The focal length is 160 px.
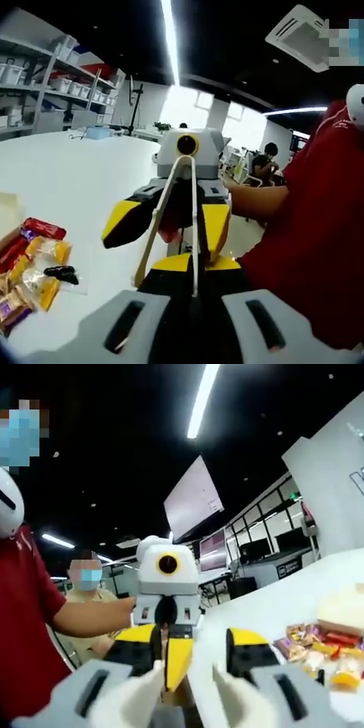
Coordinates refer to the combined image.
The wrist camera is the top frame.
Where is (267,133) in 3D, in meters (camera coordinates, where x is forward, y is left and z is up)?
(4.946, -3.018, 1.740)

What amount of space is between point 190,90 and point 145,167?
16.955ft

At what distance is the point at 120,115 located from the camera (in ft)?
15.366

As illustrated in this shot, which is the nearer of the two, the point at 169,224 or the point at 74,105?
the point at 169,224

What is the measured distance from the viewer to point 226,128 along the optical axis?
5.108m

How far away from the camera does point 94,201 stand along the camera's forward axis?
35.1 cm

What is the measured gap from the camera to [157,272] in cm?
8.3

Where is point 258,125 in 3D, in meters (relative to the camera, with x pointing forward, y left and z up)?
(4.990, -2.687, 2.035)

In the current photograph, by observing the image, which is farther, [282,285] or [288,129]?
[288,129]

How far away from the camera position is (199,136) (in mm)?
191

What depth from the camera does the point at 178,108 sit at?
5043mm

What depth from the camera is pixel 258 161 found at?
239.4 centimetres

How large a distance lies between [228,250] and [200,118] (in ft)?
15.091

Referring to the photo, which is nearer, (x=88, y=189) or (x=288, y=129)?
(x=88, y=189)

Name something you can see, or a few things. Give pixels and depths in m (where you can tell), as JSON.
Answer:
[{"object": "white bench", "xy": [61, 171], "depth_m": 0.443}, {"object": "red shirt", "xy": [349, 227]}]

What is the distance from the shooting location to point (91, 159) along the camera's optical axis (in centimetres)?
64.4

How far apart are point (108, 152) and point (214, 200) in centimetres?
88.2

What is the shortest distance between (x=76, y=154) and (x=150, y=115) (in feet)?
15.631
